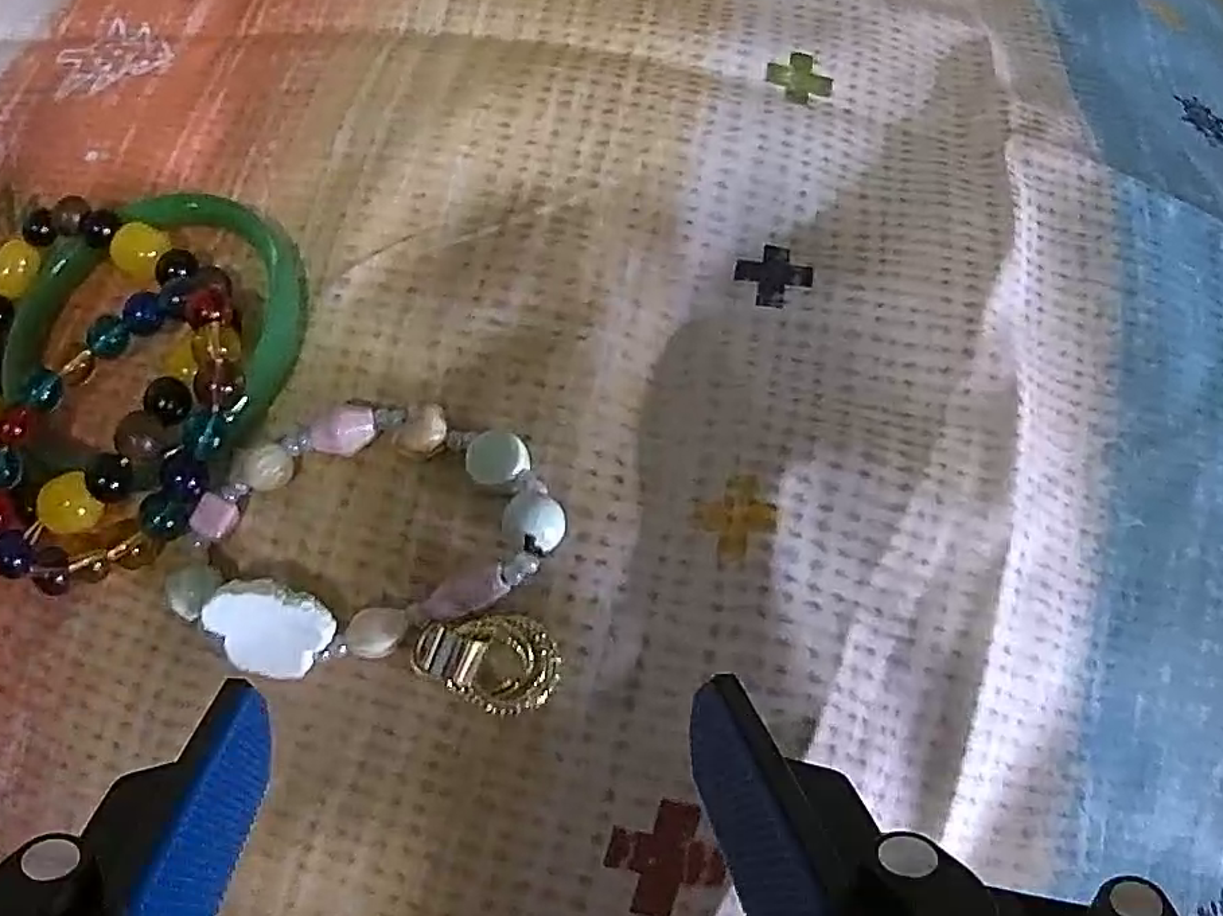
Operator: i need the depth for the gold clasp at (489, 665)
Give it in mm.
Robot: Around 138 mm
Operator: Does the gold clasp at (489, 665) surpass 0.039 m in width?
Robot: No
